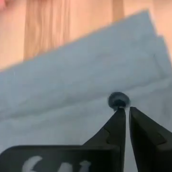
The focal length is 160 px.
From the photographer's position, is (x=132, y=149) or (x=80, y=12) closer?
(x=132, y=149)

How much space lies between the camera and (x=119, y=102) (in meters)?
0.138

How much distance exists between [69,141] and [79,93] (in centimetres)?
4.4

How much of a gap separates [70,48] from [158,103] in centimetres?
10.0

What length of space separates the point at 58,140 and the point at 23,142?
0.103 feet

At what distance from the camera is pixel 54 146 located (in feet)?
0.122

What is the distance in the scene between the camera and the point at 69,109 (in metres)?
0.147

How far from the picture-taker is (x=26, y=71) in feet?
0.528

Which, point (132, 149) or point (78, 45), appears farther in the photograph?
point (78, 45)

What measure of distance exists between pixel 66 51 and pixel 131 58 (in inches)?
2.53

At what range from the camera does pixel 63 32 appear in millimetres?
165

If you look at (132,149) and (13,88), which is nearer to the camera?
(132,149)

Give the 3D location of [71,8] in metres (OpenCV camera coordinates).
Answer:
(-0.015, -0.081, 0.167)

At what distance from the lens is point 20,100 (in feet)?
0.512

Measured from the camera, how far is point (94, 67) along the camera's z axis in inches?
5.92

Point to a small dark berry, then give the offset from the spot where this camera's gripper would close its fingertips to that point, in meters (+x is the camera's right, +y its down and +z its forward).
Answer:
(118,100), offset (0.001, -0.007, 0.033)

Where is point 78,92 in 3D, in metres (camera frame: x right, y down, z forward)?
(-0.006, 0.006, 0.148)

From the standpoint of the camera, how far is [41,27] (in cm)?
16.8
